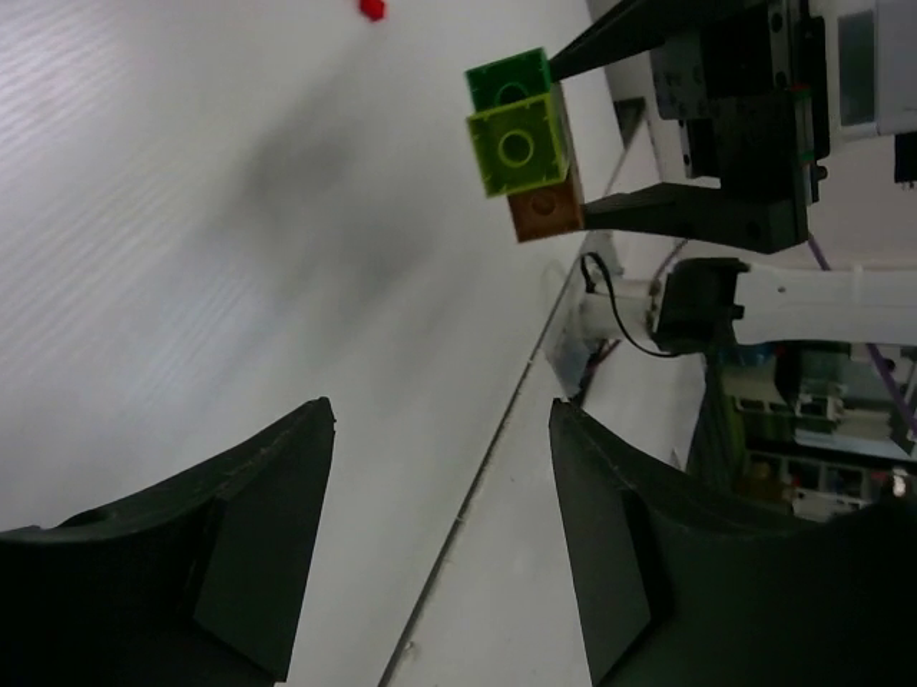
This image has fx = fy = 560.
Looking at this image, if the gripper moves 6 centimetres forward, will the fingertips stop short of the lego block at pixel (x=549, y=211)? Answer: Yes.
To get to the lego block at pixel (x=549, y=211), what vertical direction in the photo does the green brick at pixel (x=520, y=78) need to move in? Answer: Down.
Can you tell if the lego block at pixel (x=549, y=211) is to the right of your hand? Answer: Yes.
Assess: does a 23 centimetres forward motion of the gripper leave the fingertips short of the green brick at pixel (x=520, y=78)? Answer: No.
